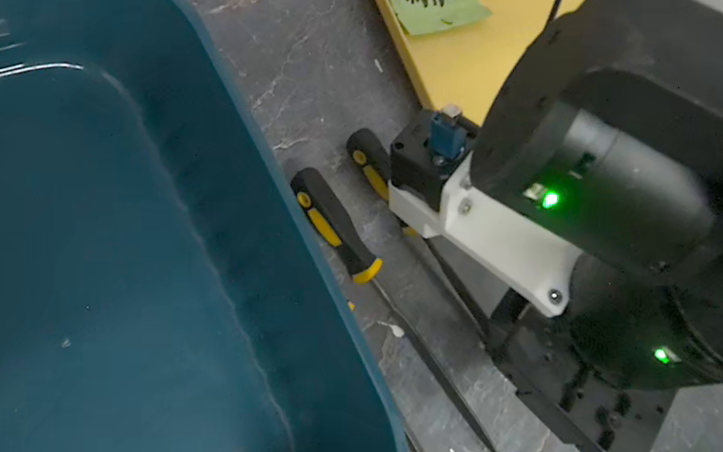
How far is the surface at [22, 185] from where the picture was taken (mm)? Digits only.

237

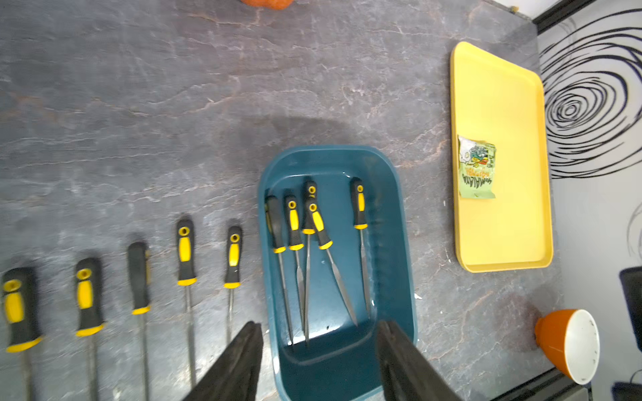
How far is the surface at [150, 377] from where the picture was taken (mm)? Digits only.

218

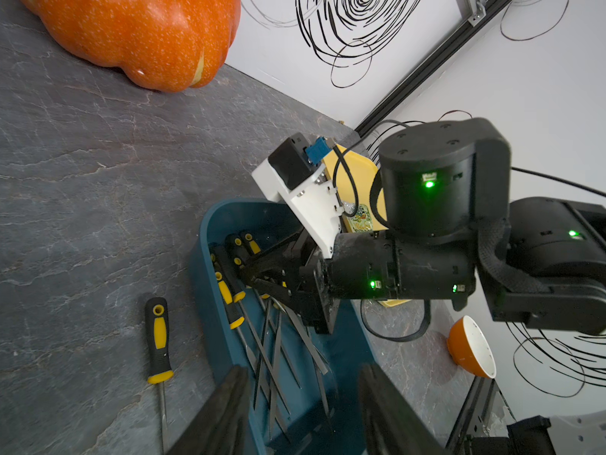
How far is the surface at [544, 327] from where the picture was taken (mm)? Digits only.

159

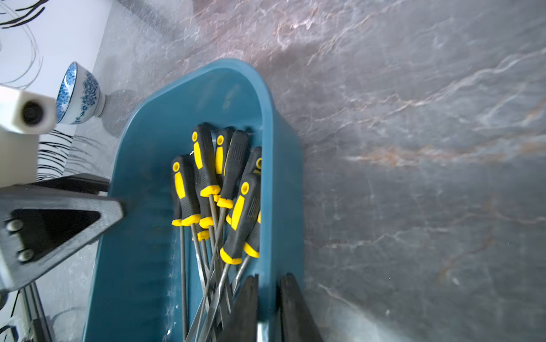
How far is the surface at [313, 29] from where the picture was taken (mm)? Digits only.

167

